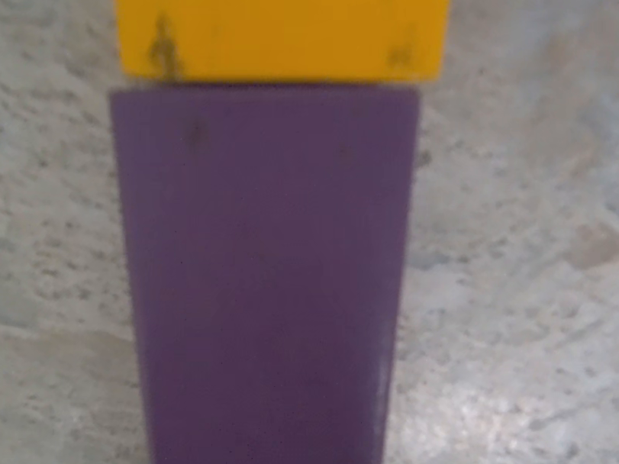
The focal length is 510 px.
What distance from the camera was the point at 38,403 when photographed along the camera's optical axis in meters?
0.068

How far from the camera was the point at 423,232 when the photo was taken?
2.69 inches

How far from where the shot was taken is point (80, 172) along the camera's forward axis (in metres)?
0.062

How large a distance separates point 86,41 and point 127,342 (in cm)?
3.5

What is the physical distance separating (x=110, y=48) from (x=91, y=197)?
16mm

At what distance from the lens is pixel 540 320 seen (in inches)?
2.89

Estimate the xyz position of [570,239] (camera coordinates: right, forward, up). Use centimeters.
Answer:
(3.4, 7.1, -0.2)

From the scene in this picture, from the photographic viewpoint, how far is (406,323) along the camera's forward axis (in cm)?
7.1

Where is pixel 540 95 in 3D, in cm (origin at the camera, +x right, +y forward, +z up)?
(2.6, 6.6, 1.4)

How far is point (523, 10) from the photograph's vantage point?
64 mm

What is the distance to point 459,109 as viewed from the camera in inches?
2.58

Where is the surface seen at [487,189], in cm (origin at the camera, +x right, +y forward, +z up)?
(2.2, 6.8, 0.4)

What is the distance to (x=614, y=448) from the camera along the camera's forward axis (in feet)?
0.262

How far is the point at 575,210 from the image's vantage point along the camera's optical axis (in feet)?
0.230

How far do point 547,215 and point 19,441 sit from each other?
0.079 metres
